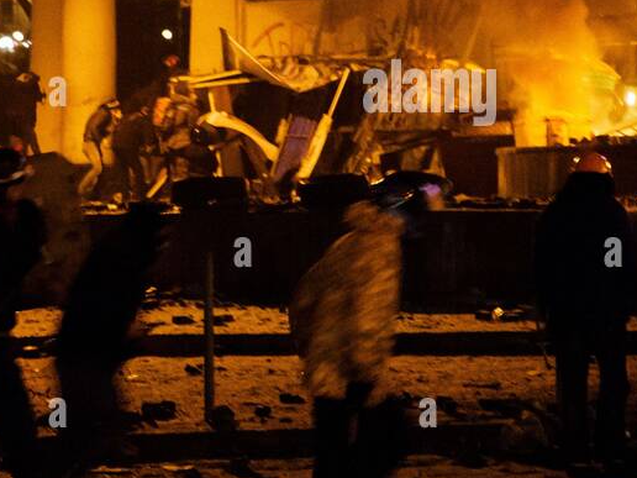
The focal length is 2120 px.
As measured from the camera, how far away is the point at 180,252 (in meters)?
21.5

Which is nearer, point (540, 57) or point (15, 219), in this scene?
point (15, 219)

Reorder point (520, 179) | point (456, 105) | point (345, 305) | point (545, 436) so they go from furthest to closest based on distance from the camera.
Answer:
point (456, 105) > point (520, 179) > point (545, 436) > point (345, 305)

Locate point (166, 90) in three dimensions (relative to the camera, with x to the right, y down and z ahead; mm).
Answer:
(-2348, -2285, 32851)

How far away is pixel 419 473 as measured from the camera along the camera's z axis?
11.1 m

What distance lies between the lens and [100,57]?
41668 millimetres

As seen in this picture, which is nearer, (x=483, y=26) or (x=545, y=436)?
(x=545, y=436)

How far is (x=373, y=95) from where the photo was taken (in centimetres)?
3088

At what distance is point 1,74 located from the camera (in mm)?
47540

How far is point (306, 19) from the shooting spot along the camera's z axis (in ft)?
124

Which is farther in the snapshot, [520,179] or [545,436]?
[520,179]

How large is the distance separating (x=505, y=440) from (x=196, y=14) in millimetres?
28797

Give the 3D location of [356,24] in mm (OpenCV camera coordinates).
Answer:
(646, -3701, 36519)

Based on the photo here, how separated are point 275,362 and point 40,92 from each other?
1860 centimetres

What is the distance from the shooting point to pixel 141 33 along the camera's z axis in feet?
151

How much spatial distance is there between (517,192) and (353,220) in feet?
61.7

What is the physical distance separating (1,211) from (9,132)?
31.0 m

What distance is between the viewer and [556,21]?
120ft

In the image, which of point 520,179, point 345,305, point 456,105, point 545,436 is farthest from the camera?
point 456,105

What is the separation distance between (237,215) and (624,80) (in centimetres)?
1620

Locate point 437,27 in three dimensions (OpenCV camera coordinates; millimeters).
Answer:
(1963, -3483, 34924)

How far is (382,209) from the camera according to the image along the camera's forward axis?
28.5 feet

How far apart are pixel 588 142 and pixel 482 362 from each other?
9946 mm
